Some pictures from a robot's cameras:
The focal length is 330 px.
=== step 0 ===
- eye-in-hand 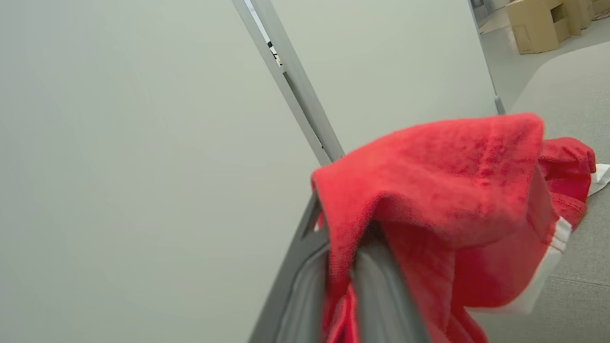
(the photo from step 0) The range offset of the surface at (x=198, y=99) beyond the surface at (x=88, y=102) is 113 mm.
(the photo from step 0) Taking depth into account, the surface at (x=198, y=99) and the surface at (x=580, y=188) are 689 mm apart.
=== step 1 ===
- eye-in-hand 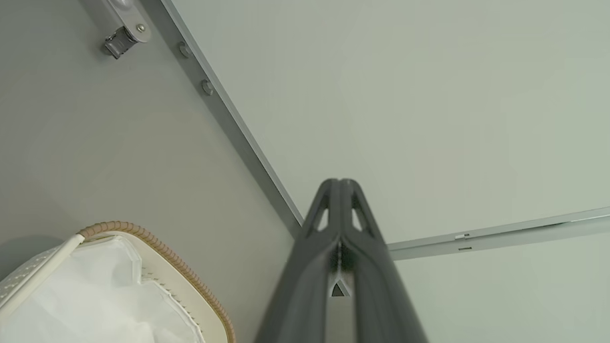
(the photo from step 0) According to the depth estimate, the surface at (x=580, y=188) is 464 mm from the camera.
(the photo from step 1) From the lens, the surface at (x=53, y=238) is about 480 mm away.
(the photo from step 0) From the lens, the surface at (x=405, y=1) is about 1025 mm away.
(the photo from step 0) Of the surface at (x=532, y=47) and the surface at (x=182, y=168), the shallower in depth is the surface at (x=182, y=168).
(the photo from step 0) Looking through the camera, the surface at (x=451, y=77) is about 1159 mm away.
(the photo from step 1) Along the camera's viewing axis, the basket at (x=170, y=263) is 473 mm out.
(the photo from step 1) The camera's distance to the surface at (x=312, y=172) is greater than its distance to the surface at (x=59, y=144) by 350 mm.
